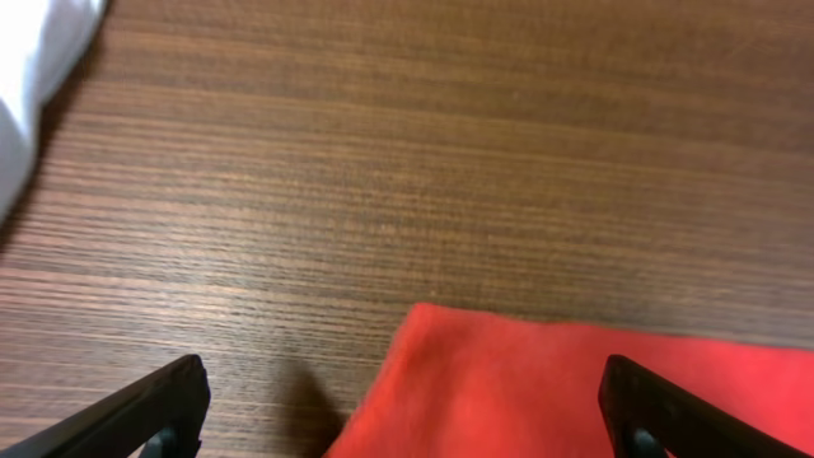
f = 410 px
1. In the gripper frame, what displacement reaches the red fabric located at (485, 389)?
0.026 m to the right; 0.032 m down; 0.026 m forward
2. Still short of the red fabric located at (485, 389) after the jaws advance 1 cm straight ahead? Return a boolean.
True
